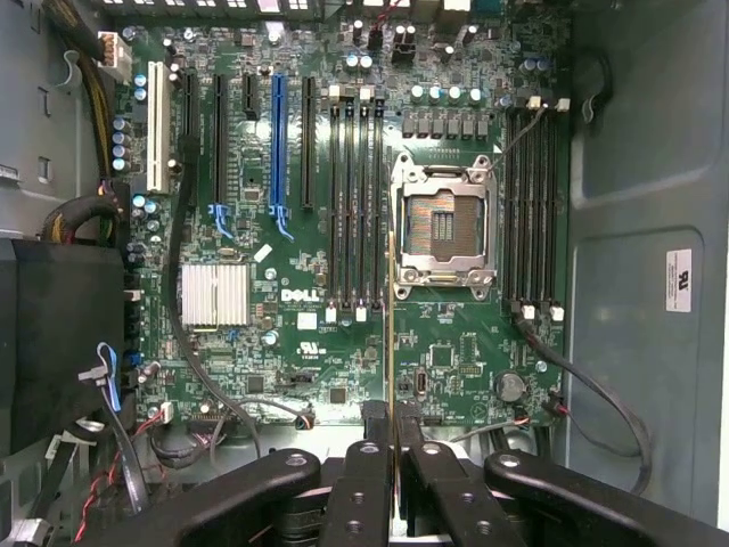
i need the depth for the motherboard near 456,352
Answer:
12.8 in.
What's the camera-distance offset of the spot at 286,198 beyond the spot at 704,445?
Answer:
4.6 in farther.
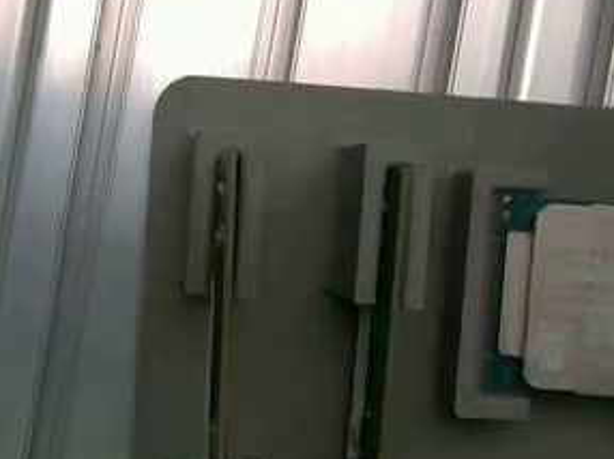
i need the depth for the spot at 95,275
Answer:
8.0 in.
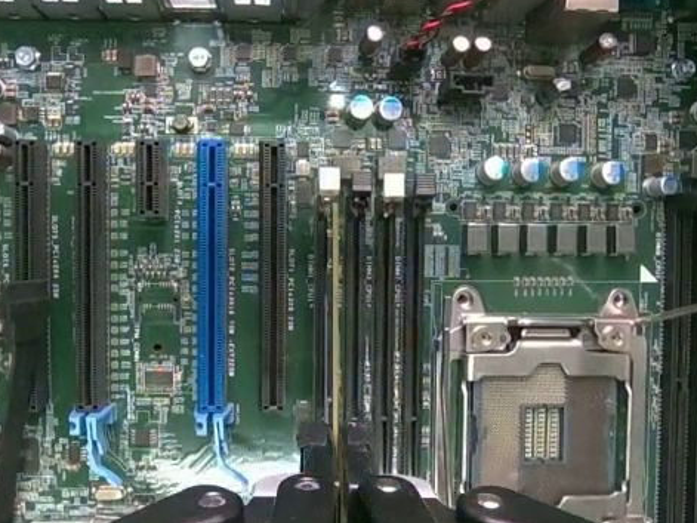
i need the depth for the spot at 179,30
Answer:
7.8 in.
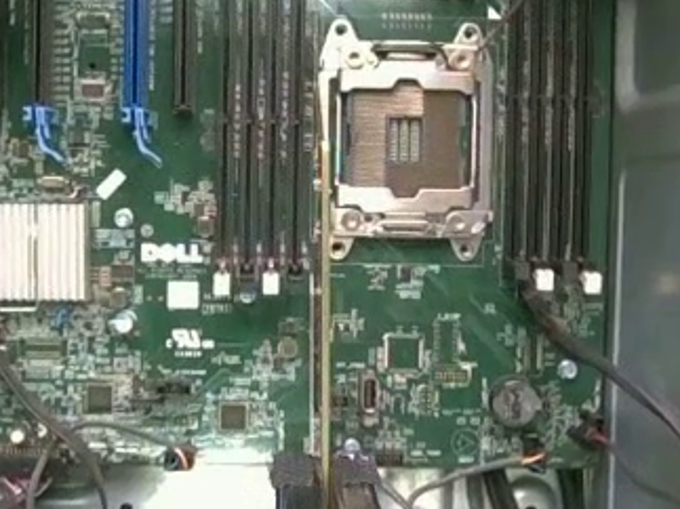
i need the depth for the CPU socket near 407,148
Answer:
14.3 in.
